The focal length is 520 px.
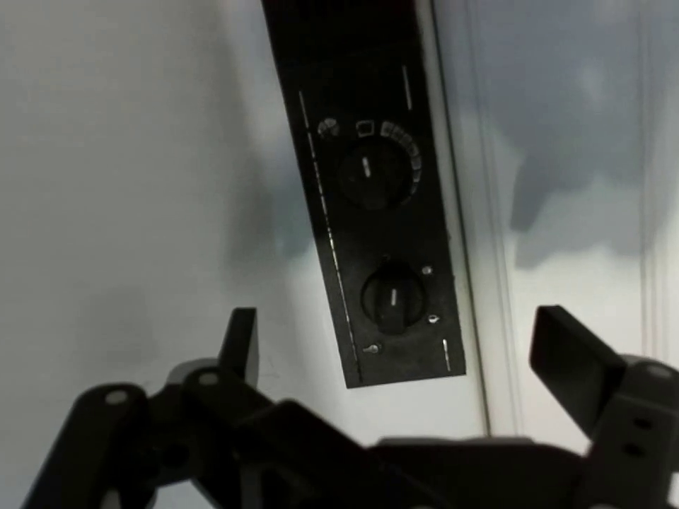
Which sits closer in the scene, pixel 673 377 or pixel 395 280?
pixel 673 377

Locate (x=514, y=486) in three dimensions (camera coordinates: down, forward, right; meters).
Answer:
(0.038, 0.088, 0.029)

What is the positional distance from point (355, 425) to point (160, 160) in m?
0.140

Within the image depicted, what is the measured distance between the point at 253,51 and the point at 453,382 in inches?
5.95

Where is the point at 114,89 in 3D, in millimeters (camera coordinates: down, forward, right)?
(-46, 142, -63)

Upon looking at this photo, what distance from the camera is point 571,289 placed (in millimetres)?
206

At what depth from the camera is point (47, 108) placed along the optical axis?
0.415ft

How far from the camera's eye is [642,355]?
210mm

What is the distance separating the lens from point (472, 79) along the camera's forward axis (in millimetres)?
187

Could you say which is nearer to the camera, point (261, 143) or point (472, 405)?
point (261, 143)

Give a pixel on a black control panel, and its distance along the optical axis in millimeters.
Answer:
(395,229), 198 millimeters

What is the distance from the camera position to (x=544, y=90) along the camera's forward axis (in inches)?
7.24

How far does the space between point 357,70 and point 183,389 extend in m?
0.123

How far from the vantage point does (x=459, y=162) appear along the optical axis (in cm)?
19.7

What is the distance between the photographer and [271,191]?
0.195 meters

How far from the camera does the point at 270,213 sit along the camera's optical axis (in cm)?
19.6

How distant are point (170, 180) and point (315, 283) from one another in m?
0.074

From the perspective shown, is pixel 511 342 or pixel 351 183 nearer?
pixel 351 183
